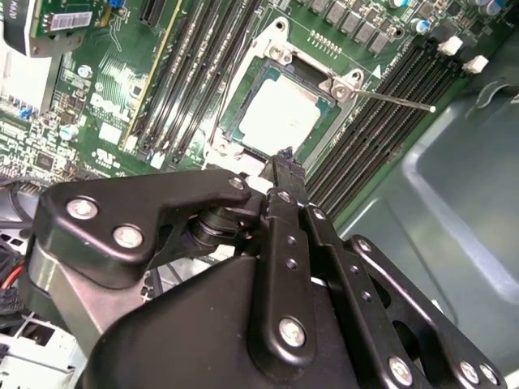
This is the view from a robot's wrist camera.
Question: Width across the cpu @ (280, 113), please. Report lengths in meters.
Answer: 0.042 m

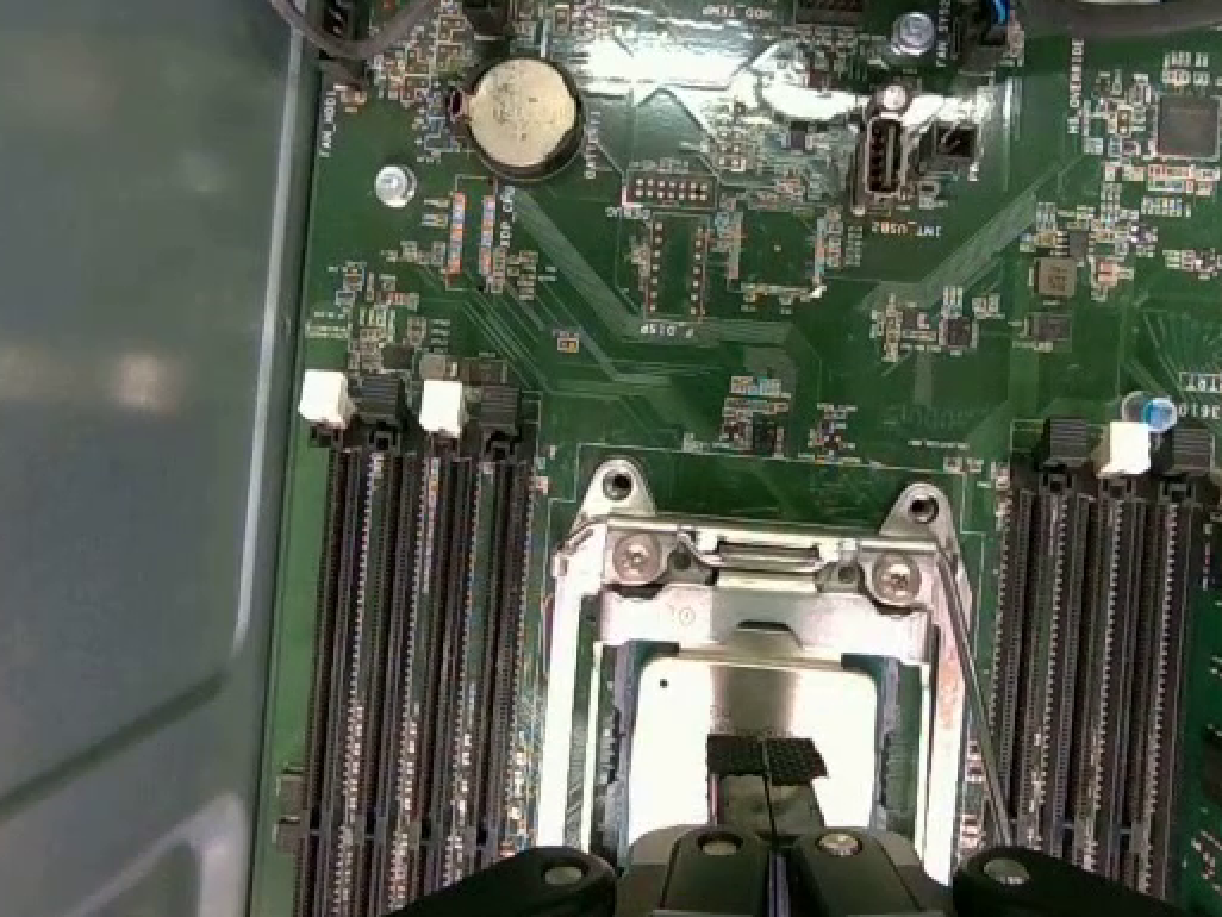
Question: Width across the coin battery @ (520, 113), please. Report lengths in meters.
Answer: 0.023 m

